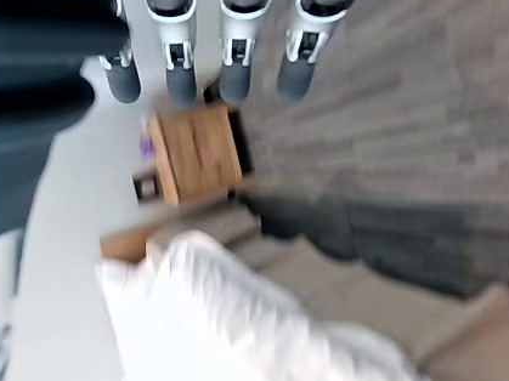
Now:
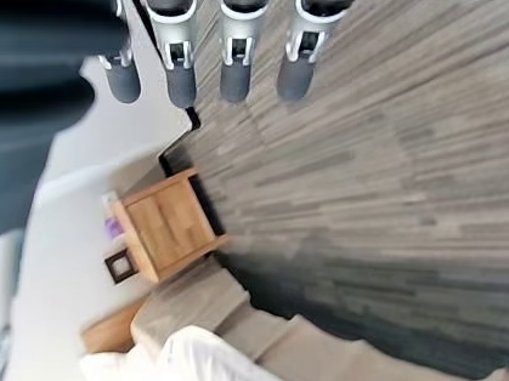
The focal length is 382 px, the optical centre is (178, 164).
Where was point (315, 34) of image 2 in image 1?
on the gripper
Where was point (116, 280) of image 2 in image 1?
[140, 200]
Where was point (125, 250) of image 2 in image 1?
[154, 174]
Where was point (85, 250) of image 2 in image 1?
[115, 167]
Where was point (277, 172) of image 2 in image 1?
[317, 106]
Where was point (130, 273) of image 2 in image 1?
[154, 196]
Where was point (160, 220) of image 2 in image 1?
[192, 147]
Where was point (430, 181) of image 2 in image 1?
[478, 113]
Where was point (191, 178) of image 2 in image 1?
[231, 115]
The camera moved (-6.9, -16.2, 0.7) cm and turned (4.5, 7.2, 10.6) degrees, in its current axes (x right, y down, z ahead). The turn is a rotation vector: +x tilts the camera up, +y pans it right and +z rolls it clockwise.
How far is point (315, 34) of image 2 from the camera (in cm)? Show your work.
In image 1: it moves with the camera, so can't triangulate
Depth ≈ 12.5 cm
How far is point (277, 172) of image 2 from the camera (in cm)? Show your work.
In image 1: (317, 106)
Lens distortion: small
With the camera's turn undone = (317, 106) rotated by (-4.5, -7.2, -10.6) degrees = (254, 119)
Disparity in y = 119 - 172 = -53 px
Pixels from centre = 119 - 164 = -45 px
Depth = (focal length × move down - pixels from centre × move ahead) / disparity = (382 × (-16.2) - (-45) × 0.7) / (-53) = (-6188.4 - (-31.5)) / (-53) = -6156.9 / (-53) = 116.2 cm
